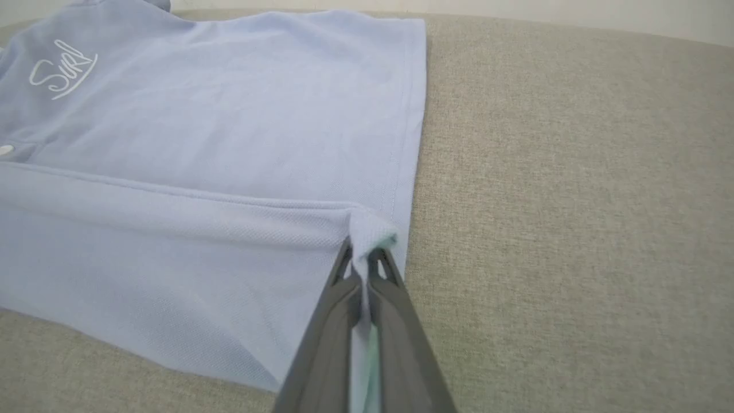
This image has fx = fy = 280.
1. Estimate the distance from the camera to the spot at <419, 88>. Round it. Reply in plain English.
It's 22 centimetres away.
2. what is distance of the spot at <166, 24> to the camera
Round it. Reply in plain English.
I'd say 27 centimetres.
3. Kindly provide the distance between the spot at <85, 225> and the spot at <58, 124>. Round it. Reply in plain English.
Close to 11 centimetres.
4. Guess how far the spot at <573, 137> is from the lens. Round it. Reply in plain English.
20 centimetres, roughly.
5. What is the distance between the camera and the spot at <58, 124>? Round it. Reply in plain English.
That's 21 centimetres.
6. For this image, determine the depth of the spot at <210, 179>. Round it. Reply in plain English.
Roughly 18 centimetres.
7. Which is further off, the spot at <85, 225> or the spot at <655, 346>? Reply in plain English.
The spot at <85, 225> is deeper.
